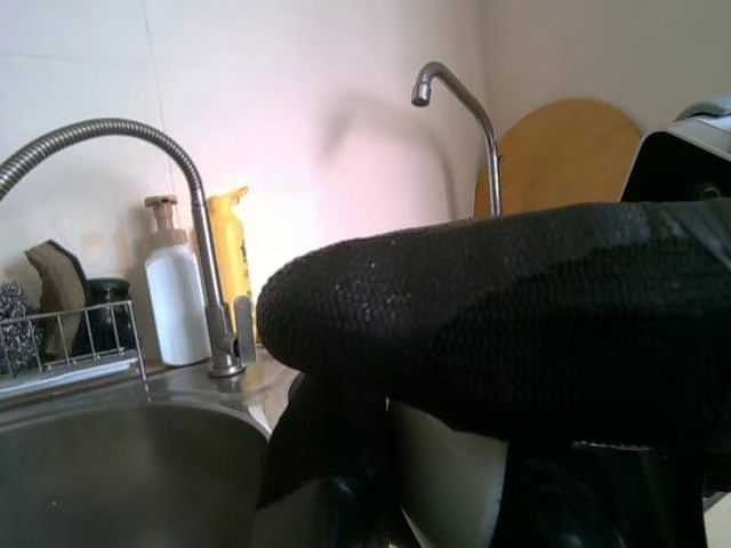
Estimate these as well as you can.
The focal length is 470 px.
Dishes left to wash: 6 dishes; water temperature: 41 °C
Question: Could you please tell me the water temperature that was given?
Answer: The water temperature given is 41 °C.

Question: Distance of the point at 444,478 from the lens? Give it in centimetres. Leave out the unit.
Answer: 6.5

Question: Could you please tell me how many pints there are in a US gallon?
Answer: There are eight US pints in one US gallon.

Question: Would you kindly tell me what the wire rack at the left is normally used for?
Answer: Holding sponges and scrubbers

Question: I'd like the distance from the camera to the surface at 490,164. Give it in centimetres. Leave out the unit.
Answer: 72.7

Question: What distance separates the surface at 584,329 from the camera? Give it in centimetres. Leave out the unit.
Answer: 5.4

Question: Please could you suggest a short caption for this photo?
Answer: Black gripper beside a kitchen sink

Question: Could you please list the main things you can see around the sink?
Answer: Two faucets, two bottles, wire rack, sponge, round wooden board

